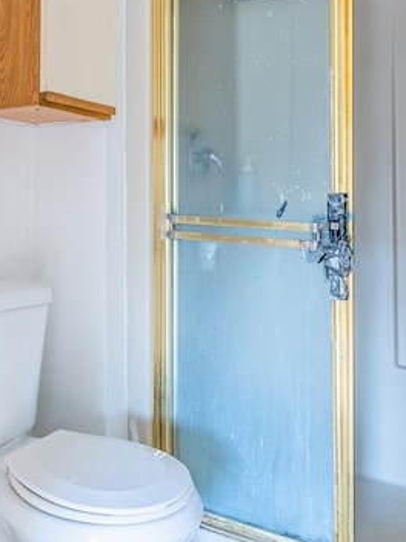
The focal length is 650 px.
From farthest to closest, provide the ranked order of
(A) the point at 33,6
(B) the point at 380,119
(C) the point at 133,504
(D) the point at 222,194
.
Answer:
(B) the point at 380,119
(D) the point at 222,194
(A) the point at 33,6
(C) the point at 133,504

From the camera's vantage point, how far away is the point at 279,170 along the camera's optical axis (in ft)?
5.79

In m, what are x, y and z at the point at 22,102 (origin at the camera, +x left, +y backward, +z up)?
(0.44, -1.53, 0.41)

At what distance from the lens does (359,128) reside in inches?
97.8

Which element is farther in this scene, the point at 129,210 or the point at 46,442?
the point at 129,210

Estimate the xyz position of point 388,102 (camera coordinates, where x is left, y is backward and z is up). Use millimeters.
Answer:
(-662, -2499, 616)

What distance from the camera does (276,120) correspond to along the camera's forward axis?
1.77 m

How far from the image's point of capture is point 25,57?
1.52 meters

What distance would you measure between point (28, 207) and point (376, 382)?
4.81 ft

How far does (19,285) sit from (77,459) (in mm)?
473

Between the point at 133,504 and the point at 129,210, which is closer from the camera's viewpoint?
the point at 133,504

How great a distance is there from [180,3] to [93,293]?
2.90ft

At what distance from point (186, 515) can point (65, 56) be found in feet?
3.67

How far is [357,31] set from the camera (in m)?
2.46

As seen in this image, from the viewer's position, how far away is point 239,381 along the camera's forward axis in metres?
1.85

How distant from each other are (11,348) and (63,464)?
0.34 metres

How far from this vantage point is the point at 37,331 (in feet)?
5.42

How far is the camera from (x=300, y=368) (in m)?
1.77

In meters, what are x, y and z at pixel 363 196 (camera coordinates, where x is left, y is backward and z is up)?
(-0.58, -2.51, 0.27)

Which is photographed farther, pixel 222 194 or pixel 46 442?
pixel 222 194

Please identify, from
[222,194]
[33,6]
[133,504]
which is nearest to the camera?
[133,504]

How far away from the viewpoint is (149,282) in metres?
1.90

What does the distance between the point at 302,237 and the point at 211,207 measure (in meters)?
0.28
